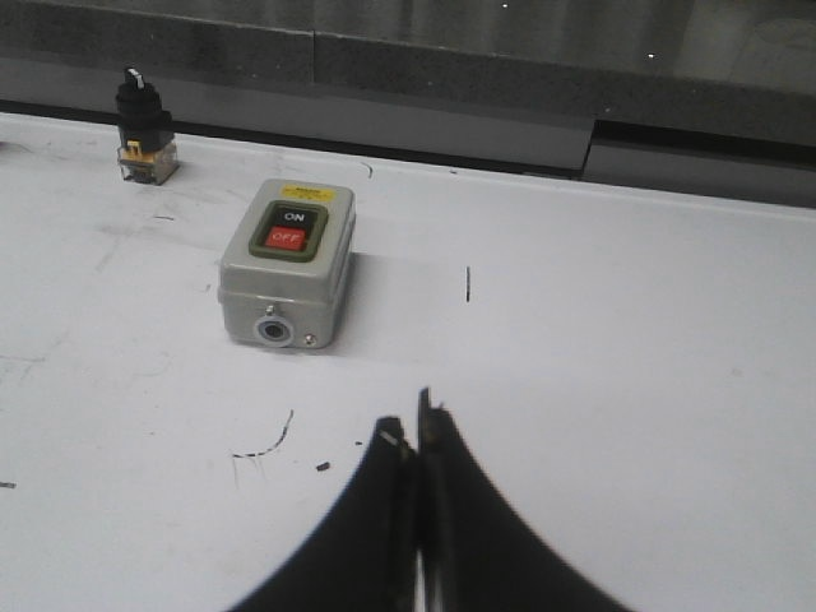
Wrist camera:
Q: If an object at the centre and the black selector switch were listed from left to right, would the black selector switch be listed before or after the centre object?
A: before
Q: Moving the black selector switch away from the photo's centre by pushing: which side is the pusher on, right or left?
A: right
